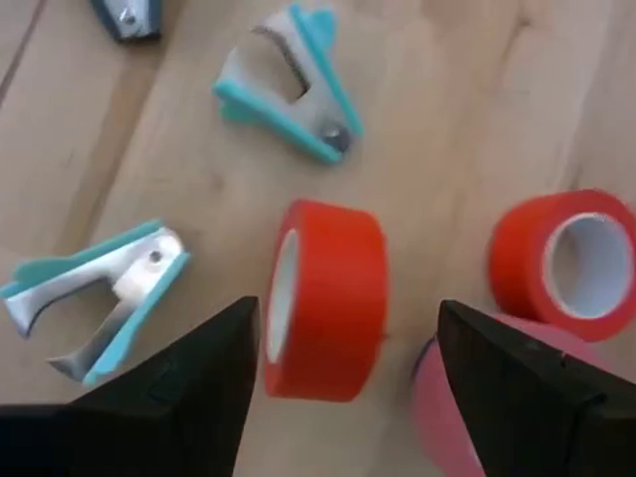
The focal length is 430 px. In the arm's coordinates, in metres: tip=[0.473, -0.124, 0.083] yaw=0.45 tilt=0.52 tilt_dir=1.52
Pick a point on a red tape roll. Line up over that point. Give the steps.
Red tape roll: pixel (327, 318)
Going straight down, the gripper lands at: (344, 316)
Offset right in the image ≈ -0.005 m
Offset up in the image ≈ -0.001 m
Image right, in the arm's axes = (cos(yaw), sin(yaw)) = (cos(0.45), sin(0.45)) = (0.900, 0.435)
Image up, in the arm's axes = (-sin(yaw), cos(yaw)) = (-0.435, 0.900)
Move = offset right × image right + offset up × image up = -0.005 × (0.900, 0.435) + (-0.001) × (-0.435, 0.900) = (-0.004, -0.003) m
New position = tip + move = (0.473, -0.124) + (-0.004, -0.003) = (0.469, -0.127) m
Length of the move = √((-0.004)² + (-0.003)²) = 0.005 m
Already lined up (within 0.02 m)? 0.005 < 0.02, so yes
